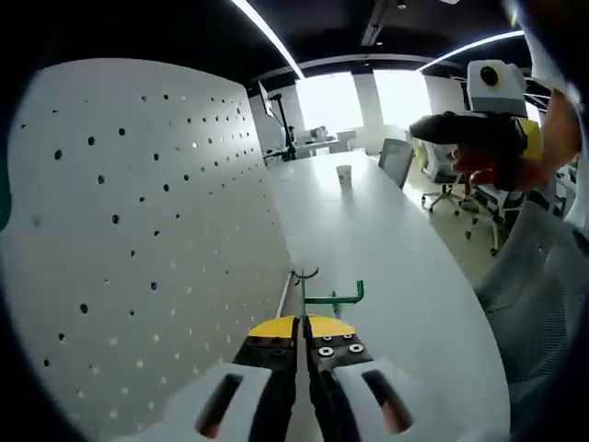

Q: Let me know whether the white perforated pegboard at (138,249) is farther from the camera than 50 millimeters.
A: Yes.
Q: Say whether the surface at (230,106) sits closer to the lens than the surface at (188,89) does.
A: No.
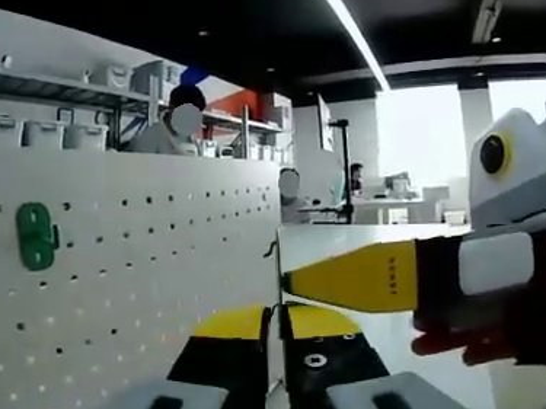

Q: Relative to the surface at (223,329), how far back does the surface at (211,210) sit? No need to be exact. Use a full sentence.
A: How much farther the surface at (211,210) is than the surface at (223,329) from the camera: 226 millimeters.
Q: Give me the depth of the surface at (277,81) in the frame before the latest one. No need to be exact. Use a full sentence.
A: Measured from the camera, the surface at (277,81) in the frame before the latest one is 4291 millimeters away.
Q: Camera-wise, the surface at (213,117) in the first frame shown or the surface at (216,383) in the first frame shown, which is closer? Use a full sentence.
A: Between the surface at (213,117) in the first frame shown and the surface at (216,383) in the first frame shown, the one that comes first in depth is the surface at (216,383) in the first frame shown.
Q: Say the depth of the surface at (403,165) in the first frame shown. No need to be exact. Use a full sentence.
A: The picture puts the surface at (403,165) in the first frame shown at a depth of 724 millimeters.
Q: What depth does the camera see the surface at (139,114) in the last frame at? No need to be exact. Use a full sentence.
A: Measured from the camera, the surface at (139,114) in the last frame is 2963 millimeters away.
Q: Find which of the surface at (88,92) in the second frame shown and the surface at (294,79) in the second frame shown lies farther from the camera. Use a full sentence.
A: Of the surface at (88,92) in the second frame shown and the surface at (294,79) in the second frame shown, the more distant from the viewpoint is the surface at (294,79) in the second frame shown.
